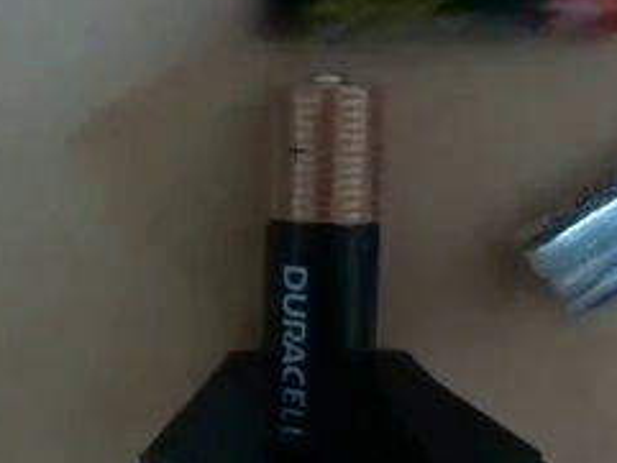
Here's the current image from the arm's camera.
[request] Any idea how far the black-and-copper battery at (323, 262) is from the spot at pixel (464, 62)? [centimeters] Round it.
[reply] About 3cm
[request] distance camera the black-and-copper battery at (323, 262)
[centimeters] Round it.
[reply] About 9cm
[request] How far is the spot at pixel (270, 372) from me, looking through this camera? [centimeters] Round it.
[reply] About 9cm
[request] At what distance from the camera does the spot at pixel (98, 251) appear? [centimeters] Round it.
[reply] About 11cm
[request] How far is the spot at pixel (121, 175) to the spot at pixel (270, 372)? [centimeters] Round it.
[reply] About 3cm
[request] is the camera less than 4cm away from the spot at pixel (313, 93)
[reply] No
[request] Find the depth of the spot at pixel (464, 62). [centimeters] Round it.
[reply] About 11cm
